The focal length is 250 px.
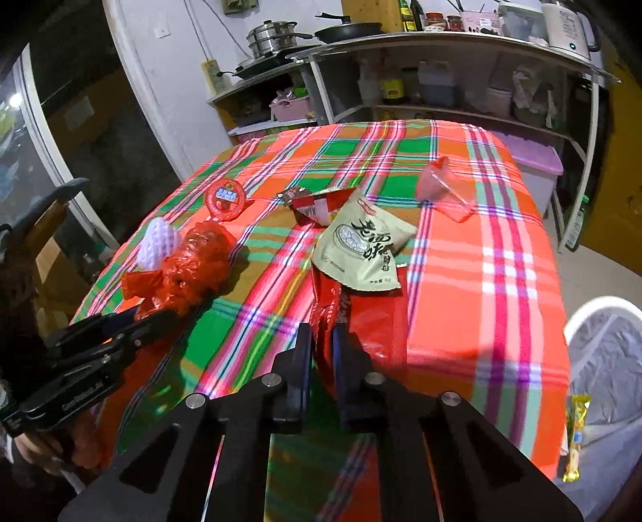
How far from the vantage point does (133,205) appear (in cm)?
204.4

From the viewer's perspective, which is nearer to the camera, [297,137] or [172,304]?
[172,304]

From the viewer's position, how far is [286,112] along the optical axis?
92.6 cm

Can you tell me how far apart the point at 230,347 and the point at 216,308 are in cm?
4.2

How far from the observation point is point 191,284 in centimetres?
16.8

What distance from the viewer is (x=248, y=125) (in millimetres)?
1196

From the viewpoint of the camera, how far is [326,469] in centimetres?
9.0

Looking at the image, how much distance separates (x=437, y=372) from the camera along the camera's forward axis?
0.360ft

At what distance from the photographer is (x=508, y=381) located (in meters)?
0.091

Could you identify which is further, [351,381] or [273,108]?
[273,108]

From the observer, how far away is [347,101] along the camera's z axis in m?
0.935

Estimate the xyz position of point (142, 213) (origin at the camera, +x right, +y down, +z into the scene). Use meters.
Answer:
(-1.932, -0.622, 2.148)

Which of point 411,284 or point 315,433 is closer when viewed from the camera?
point 315,433

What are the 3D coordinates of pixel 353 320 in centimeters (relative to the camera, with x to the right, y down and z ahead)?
(2.0, 2.9, 13.9)

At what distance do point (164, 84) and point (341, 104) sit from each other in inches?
37.66

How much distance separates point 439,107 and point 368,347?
1104 millimetres

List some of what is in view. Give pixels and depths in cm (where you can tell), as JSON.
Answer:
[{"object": "liner", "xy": [606, 349]}, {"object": "beige snack pouch", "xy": [365, 249], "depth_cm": 15.6}, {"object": "yellow wrapper", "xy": [576, 434]}, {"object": "shiny red wrapper", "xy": [333, 305], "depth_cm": 13.8}, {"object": "clear pink bag", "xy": [441, 189]}]

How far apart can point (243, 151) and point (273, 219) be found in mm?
319
